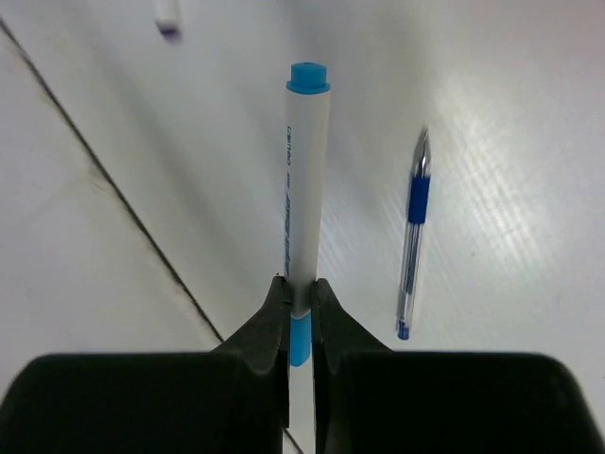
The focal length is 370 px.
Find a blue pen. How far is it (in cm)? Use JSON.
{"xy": [421, 169], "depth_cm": 21.5}
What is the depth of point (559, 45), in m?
0.181
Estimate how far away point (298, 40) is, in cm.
20.9
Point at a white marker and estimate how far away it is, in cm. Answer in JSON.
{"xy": [307, 98], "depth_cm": 10.2}
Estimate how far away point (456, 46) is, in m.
0.192
